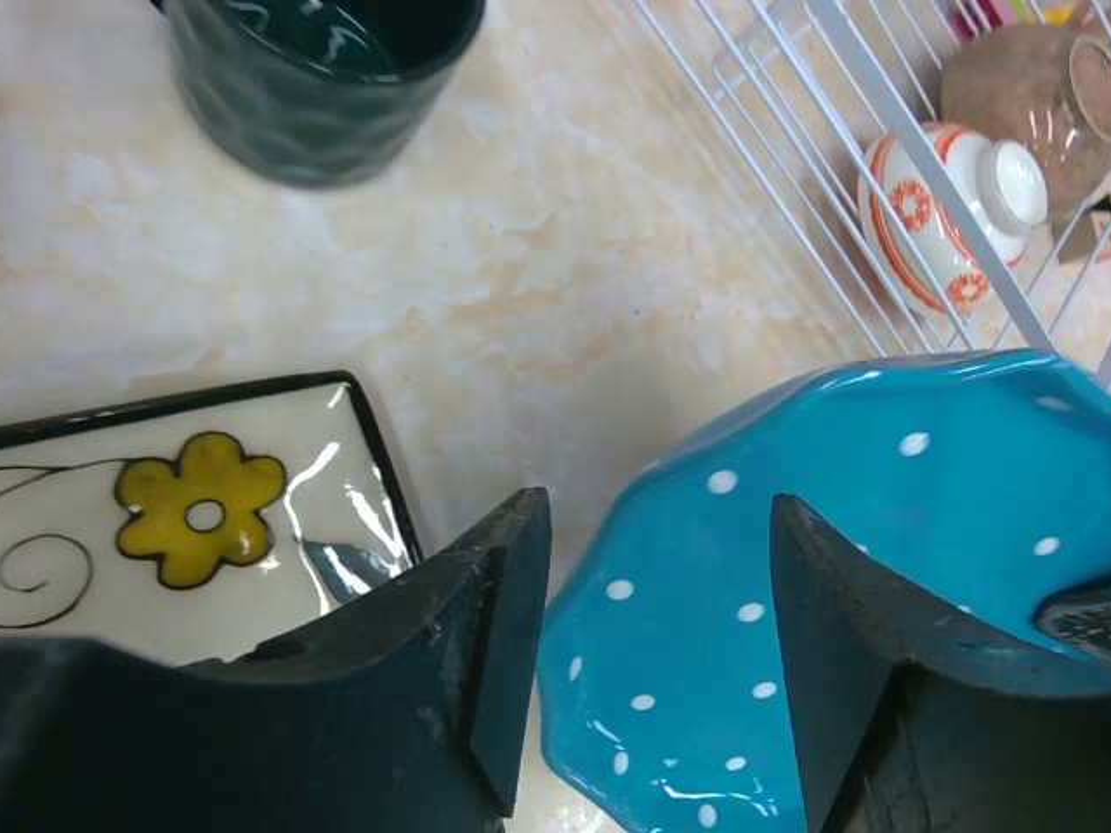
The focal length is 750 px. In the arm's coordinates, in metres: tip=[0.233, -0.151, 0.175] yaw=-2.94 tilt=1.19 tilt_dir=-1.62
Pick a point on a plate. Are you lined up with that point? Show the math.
Plate: pixel (1002, 481)
Spot straight below the gripper: (429, 558)
Error right in the image ≈ 0.107 m
Error up in the image ≈ 0.014 m
Image right, in the arm's axes = (cos(yaw), sin(yaw)) = (cos(-2.94), sin(-2.94)) = (-0.980, -0.200)
Image up, in the arm's axes = (-sin(yaw), cos(yaw)) = (0.200, -0.980)
Move = error right × image right + error up × image up = 0.107 × (-0.980, -0.200) + 0.014 × (0.200, -0.980) = (-0.102, -0.035) m
New position = tip + move = (0.233, -0.151) + (-0.102, -0.035) = (0.131, -0.186) m
Distance to move = √((-0.102)² + (-0.035)²) = 0.108 m
Lined up (within 0.02 m)? 0.108 ≥ 0.02, so no
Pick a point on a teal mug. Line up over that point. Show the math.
Teal mug: pixel (313, 77)
Spot straight below the gripper: (429, 558)
Error right in the image ≈ -0.066 m
Error up in the image ≈ 0.125 m
Image right, in the arm's axes = (cos(yaw), sin(yaw)) = (cos(-2.94), sin(-2.94)) = (-0.980, -0.200)
Image up, in the arm's axes = (-sin(yaw), cos(yaw)) = (0.200, -0.980)
Move = error right × image right + error up × image up = -0.066 × (-0.980, -0.200) + 0.125 × (0.200, -0.980) = (0.090, -0.109) m
New position = tip + move = (0.233, -0.151) + (0.090, -0.109) = (0.323, -0.260) m
Distance to move = √(0.090² + (-0.109)²) = 0.141 m
Lined up already (within 0.02 m)? 0.141 ≥ 0.02, so no
